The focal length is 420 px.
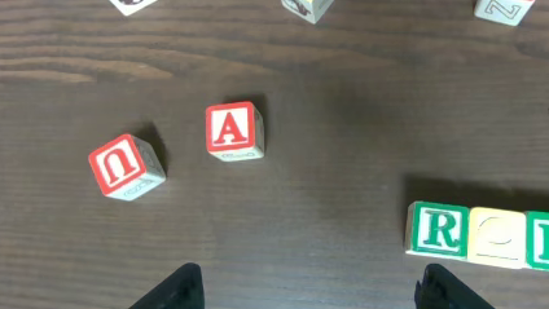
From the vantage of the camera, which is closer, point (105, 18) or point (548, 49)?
point (548, 49)

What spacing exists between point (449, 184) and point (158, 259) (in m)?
0.19

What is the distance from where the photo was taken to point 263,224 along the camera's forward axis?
27.5 centimetres

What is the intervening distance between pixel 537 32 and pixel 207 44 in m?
0.23

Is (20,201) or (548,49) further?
(20,201)

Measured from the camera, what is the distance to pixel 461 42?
0.28 m

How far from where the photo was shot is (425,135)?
0.27 m

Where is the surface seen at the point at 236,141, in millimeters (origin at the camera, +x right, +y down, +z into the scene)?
(-22, -8, 257)

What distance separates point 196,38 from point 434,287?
273 mm

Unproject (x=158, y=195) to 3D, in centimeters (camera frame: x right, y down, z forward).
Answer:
(-7.7, 2.8, 29.2)

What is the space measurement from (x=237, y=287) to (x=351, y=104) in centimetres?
14.0

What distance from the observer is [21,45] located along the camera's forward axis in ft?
1.11

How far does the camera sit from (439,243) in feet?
0.74

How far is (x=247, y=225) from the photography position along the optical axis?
0.28m

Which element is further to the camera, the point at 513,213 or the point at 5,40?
the point at 5,40

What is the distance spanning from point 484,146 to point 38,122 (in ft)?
1.03

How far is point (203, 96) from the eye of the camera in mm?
302

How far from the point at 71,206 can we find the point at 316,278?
0.575 ft

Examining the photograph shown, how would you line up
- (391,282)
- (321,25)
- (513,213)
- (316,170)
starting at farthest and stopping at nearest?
(321,25), (316,170), (391,282), (513,213)

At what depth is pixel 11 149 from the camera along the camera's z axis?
0.32 m

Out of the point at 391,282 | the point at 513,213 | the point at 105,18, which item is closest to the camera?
the point at 513,213

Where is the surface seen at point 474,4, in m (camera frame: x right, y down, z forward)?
(0.140, -0.105, 0.279)

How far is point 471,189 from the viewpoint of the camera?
25.5cm
